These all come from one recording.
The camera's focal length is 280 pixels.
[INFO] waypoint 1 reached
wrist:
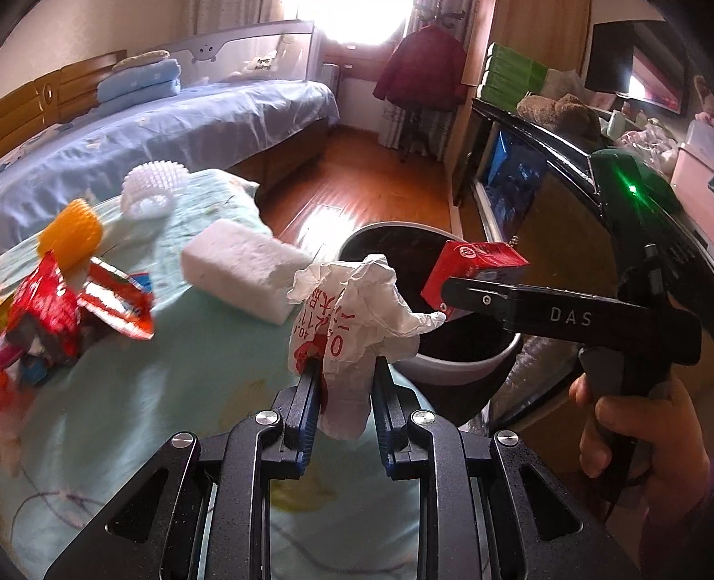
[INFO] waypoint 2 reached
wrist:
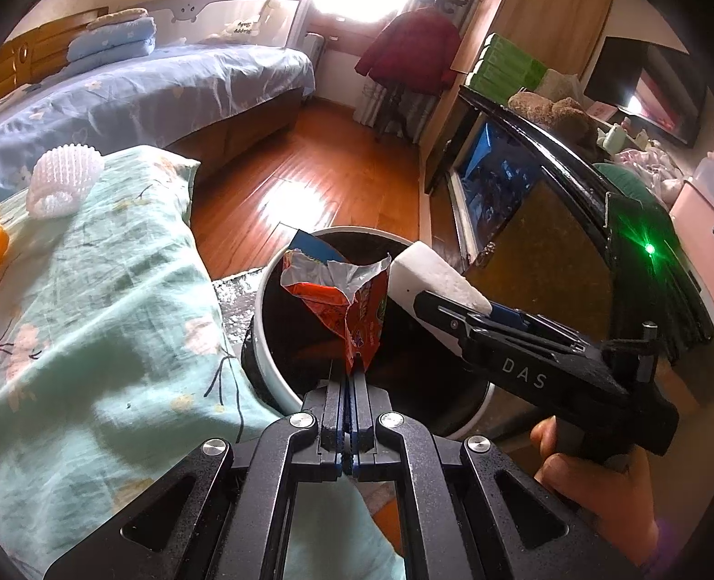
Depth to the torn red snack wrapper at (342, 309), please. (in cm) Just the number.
12

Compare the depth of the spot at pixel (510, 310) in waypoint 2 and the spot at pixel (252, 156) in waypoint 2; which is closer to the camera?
spot at pixel (510, 310) in waypoint 2

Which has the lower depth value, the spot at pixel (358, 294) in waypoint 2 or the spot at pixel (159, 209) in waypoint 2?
spot at pixel (358, 294) in waypoint 2

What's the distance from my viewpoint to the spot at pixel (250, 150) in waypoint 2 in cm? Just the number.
120

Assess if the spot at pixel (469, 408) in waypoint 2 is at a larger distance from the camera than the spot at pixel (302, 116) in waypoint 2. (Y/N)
N

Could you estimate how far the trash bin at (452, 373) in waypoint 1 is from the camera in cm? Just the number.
20

